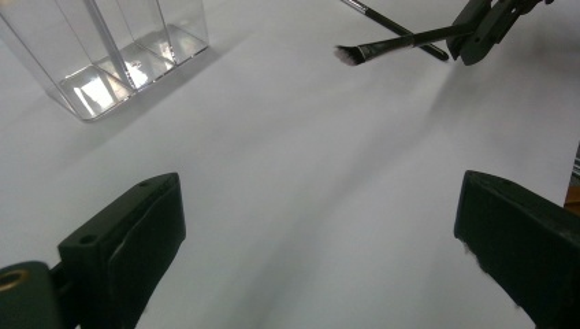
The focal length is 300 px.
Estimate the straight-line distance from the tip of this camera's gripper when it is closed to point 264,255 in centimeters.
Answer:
7.6

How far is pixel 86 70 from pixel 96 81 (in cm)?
1.0

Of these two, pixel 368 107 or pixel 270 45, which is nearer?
pixel 368 107

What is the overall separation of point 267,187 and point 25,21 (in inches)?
6.20

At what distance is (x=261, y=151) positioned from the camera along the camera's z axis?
211 millimetres

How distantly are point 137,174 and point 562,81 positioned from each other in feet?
1.226

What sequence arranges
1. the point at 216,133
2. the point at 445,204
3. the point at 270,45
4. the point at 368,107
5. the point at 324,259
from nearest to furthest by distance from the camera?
the point at 324,259, the point at 445,204, the point at 216,133, the point at 368,107, the point at 270,45

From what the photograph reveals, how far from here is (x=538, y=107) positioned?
0.254 m

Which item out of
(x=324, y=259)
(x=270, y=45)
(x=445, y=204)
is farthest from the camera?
(x=270, y=45)

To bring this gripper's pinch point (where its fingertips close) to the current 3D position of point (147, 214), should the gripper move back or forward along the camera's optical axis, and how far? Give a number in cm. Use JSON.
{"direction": "back", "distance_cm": 4.2}

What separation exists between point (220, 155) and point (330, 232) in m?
0.091

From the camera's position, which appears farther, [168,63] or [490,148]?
[168,63]

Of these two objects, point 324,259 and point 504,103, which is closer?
point 324,259

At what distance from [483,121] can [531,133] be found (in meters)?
0.037

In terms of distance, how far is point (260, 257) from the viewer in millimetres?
169

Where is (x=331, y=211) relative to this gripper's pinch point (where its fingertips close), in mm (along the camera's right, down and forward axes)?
(16, 22, 75)

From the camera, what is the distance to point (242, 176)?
0.652ft

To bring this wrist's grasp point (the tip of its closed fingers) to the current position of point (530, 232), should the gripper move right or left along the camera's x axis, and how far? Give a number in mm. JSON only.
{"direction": "right", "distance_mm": 44}

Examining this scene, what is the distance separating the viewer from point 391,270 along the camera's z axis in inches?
6.67

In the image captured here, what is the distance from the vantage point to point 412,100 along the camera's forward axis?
25.1cm

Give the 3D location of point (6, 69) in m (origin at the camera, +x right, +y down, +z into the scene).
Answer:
(-0.232, -0.078, 0.241)

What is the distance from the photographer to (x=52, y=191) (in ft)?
0.604

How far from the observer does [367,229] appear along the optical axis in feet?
0.600

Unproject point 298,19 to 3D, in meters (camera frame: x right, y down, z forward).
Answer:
(0.008, -0.151, 0.310)

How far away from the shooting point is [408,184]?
0.203 metres

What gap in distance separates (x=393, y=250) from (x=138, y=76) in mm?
220

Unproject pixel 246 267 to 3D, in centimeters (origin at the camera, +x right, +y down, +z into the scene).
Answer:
(-2.4, 5.8, 16.5)
